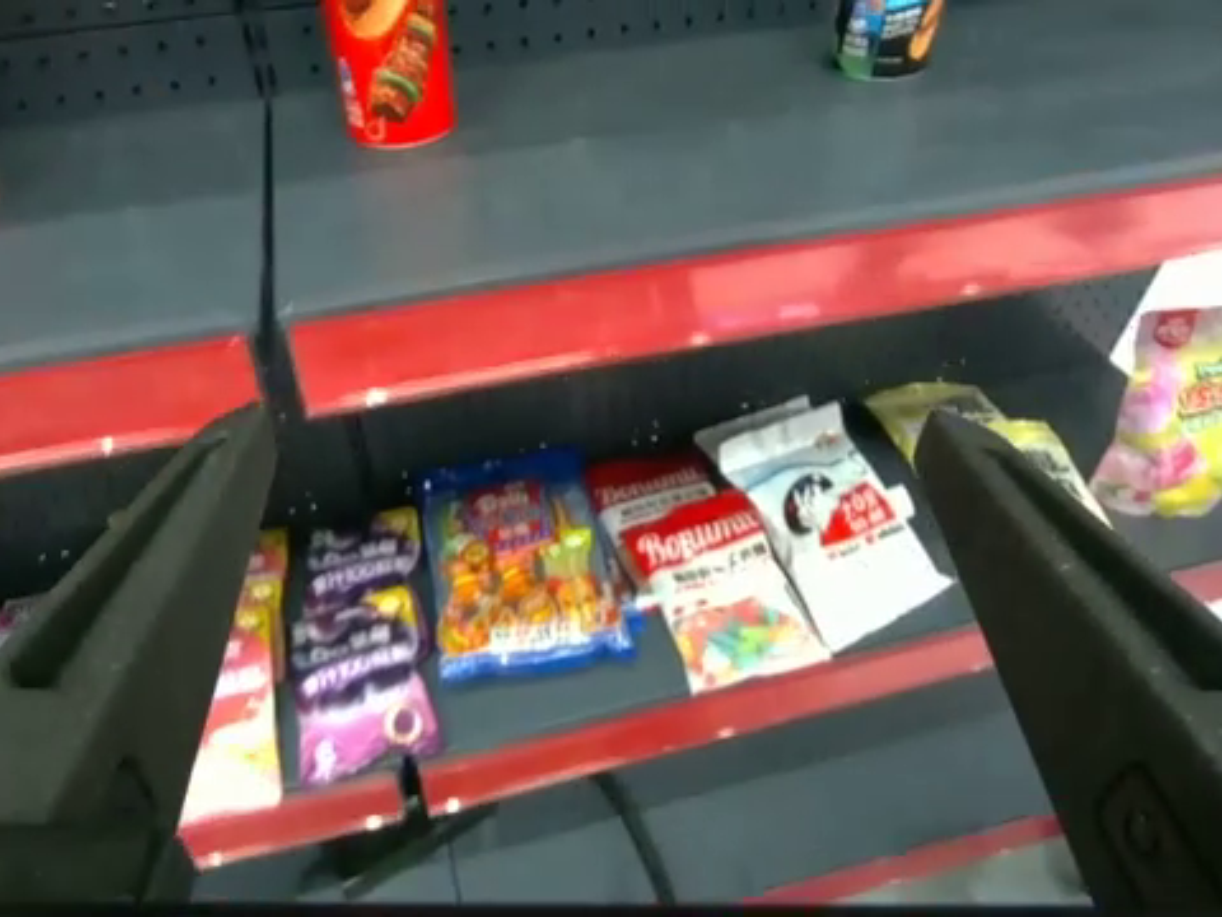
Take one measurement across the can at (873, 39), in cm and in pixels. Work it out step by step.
Physical size ~ 5.5 cm
Opposite edges: (836, 39), (933, 39)
Size in the image = 933 - 836 = 97 px
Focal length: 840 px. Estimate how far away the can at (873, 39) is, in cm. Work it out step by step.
Depth = focal length * physical size / size in the image = 840 * 5.5 / 97 = 47.6 cm
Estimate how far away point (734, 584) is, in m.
0.680
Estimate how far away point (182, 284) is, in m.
0.381
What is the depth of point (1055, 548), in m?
0.097
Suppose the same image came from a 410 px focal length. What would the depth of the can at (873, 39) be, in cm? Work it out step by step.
Depth = focal length * physical size / size in the image = 410 * 5.5 / 97 = 23.2 cm
